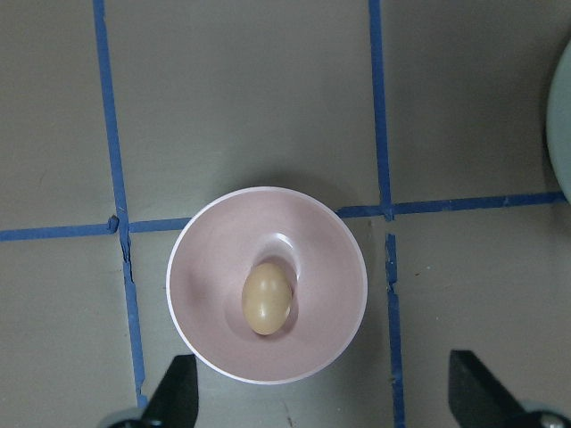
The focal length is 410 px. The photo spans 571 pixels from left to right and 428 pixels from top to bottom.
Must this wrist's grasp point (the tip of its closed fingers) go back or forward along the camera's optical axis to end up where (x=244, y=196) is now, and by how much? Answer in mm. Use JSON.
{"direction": "forward", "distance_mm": 154}

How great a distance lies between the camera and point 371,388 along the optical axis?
15.12 inches

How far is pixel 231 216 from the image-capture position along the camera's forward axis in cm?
34.5

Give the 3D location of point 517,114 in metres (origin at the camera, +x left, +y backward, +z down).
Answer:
(-0.199, -0.358, -0.086)

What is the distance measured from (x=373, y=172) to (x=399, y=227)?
0.180 ft

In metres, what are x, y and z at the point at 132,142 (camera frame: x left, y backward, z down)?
(0.139, -0.366, -0.063)

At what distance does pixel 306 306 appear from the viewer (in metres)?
0.37

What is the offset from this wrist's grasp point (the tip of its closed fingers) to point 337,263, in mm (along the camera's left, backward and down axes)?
(-29, -186, -16)

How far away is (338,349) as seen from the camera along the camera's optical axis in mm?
312

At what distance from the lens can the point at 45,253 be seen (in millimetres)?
376

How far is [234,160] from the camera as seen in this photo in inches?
14.42

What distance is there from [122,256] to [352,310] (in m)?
0.21

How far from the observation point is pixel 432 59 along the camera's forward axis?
1.165ft

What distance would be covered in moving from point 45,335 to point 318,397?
261 millimetres

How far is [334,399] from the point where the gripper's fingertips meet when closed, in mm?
255

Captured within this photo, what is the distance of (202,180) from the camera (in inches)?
14.51

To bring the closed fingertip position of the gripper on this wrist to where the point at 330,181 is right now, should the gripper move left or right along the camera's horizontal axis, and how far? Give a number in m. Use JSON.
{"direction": "right", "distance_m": 0.025}

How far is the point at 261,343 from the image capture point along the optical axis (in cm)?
35.1

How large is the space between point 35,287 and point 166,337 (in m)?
0.13

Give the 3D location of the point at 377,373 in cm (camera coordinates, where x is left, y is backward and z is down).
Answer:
(-8.2, -38.3, 14.9)

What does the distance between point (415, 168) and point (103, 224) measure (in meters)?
0.28

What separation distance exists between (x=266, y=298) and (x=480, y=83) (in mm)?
260
